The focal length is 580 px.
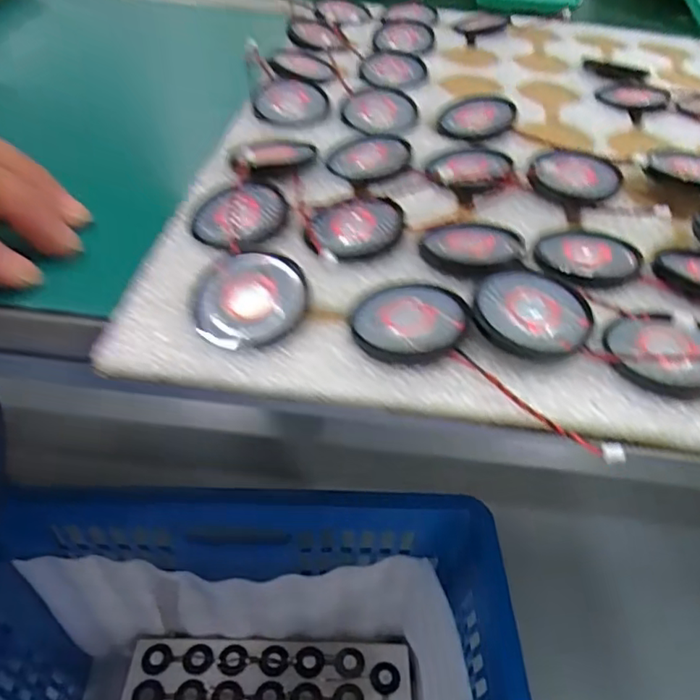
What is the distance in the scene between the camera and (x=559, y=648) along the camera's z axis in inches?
35.55

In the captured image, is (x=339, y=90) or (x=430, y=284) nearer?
(x=430, y=284)

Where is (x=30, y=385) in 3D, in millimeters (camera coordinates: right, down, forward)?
(-588, 65, 1065)

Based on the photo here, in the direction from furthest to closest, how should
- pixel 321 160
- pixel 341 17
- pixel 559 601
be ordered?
pixel 559 601, pixel 341 17, pixel 321 160

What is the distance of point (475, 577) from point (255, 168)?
45.9cm

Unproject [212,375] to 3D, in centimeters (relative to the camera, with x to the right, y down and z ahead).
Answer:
(-3.7, 0.7, 15.5)

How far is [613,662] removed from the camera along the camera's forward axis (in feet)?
2.860

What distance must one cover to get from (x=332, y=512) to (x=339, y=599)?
15.4 cm

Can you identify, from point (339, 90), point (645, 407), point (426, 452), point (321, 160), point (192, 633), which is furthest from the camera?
point (426, 452)

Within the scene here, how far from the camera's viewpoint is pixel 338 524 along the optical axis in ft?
1.787

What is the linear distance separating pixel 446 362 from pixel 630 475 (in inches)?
42.32

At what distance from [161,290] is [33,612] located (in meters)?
0.615

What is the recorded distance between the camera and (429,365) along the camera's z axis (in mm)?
154

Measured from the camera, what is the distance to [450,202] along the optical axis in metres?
0.209

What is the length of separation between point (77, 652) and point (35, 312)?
0.739 meters

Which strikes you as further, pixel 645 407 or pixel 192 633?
pixel 192 633

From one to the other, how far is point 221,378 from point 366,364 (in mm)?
39

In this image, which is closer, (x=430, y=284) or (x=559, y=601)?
(x=430, y=284)

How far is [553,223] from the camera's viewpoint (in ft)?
0.667

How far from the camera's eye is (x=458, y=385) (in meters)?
0.151

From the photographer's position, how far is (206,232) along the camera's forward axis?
192mm

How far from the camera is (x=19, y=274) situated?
0.187 m

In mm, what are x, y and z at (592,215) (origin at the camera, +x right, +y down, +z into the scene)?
(86, -48, 206)
